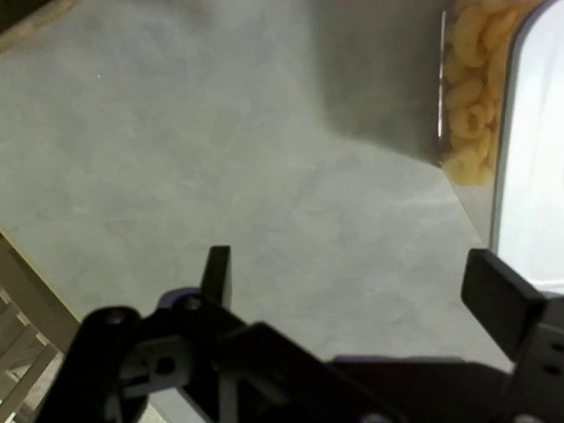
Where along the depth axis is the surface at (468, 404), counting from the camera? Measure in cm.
8.4 centimetres.

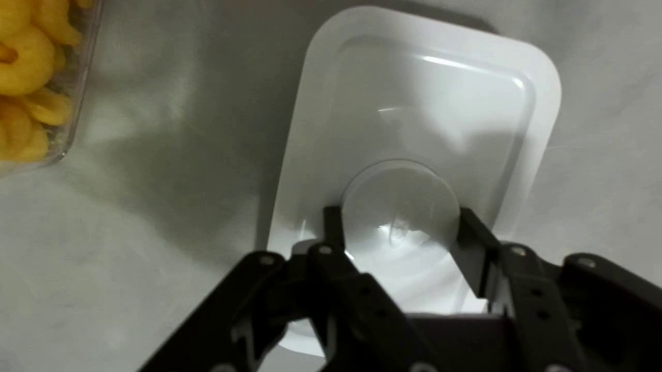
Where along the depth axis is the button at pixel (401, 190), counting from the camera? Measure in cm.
16.3 centimetres.

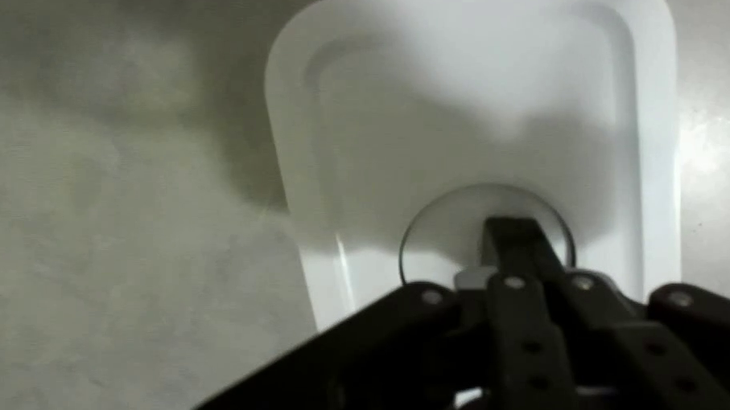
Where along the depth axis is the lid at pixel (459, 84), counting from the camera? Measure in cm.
17.7 centimetres.

